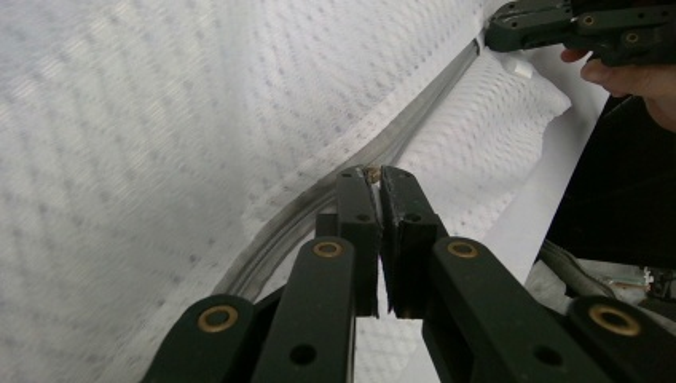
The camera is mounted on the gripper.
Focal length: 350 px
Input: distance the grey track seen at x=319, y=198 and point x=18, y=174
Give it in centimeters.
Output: 8.0 centimeters
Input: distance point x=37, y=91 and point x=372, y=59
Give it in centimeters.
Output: 11.8 centimeters
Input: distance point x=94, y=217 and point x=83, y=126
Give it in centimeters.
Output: 2.4 centimeters
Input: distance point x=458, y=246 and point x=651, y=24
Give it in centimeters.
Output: 20.5 centimeters
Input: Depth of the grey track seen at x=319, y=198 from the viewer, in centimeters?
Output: 12.1 centimeters
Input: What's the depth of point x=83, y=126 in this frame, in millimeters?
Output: 89 millimeters
